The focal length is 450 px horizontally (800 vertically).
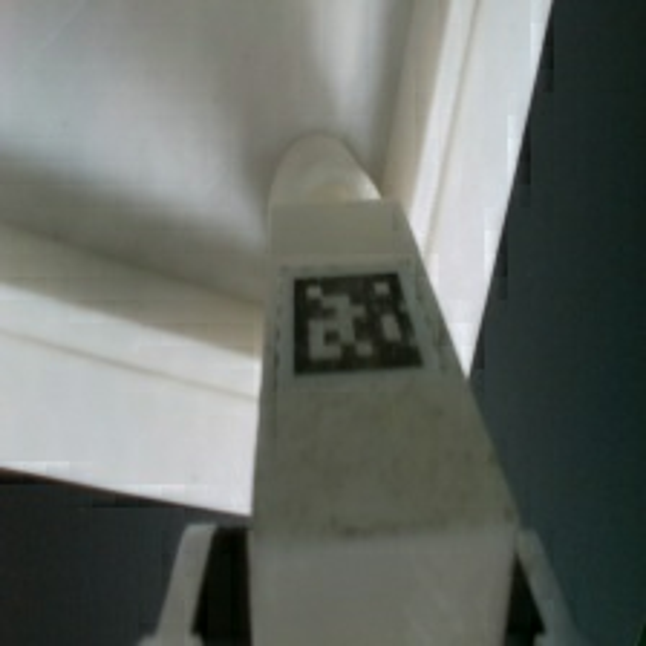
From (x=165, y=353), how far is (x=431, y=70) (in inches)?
3.19

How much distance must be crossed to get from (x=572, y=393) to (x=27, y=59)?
200 mm

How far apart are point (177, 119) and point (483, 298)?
0.09m

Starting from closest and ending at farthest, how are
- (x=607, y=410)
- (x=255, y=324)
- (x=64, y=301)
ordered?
(x=64, y=301)
(x=255, y=324)
(x=607, y=410)

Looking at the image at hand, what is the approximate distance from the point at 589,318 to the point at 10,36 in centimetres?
20.2

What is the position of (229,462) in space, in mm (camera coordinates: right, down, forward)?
(-28, 23, 128)

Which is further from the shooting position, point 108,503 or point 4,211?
point 108,503

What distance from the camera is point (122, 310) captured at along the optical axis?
11.9 centimetres

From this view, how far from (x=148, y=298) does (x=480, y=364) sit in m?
0.12

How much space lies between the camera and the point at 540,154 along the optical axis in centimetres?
16.3

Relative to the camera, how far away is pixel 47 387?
11.4 cm

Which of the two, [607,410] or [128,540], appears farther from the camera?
[607,410]

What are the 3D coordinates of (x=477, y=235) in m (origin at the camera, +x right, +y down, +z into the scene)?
(0.043, -0.013, 0.130)

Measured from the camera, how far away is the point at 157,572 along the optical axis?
0.16 m

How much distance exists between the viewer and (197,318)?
129 mm

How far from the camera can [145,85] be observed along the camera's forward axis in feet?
0.42

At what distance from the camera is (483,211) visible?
0.422 ft

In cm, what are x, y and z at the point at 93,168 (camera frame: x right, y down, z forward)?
(-6.7, -2.4, 13.1)

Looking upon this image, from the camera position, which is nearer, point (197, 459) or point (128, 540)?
point (197, 459)

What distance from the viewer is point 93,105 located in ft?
0.42

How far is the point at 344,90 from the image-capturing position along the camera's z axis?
141mm

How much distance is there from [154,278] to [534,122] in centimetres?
13.1

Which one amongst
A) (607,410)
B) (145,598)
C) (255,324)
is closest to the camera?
(255,324)
